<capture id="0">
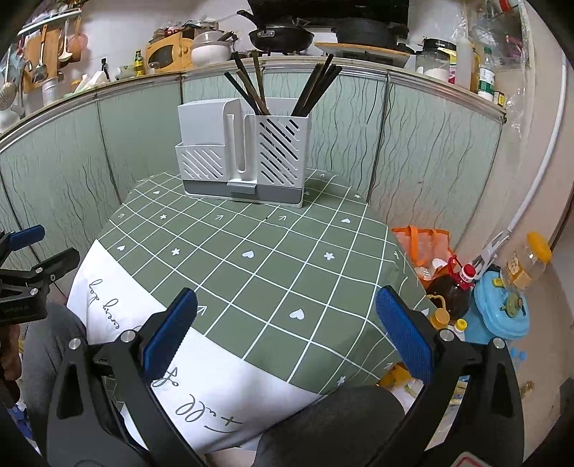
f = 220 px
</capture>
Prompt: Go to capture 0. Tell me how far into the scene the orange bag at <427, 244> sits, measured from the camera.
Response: ~63.3 centimeters.

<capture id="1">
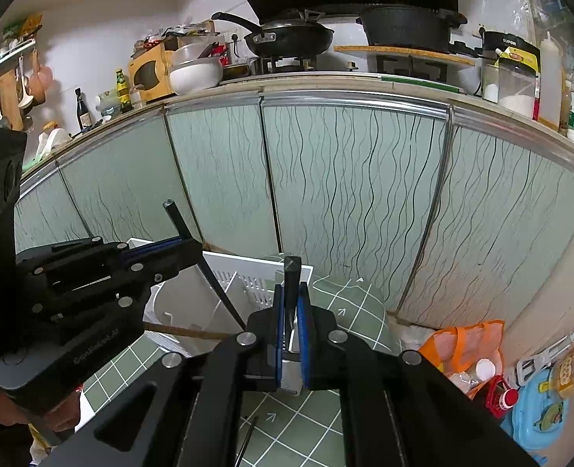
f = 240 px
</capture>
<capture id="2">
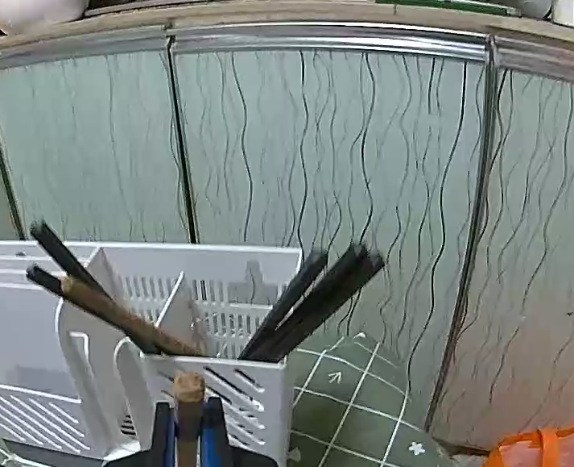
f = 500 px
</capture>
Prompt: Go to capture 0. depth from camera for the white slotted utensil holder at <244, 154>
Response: ~34.8 centimeters.

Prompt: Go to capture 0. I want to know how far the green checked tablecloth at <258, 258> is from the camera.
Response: ~29.2 centimeters.

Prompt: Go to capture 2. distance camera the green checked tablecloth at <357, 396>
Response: ~44.4 centimeters.

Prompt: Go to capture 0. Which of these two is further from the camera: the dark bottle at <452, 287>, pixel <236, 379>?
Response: The dark bottle at <452, 287>.

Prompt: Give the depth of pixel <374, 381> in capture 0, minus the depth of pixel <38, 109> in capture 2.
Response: -56.7 centimeters.

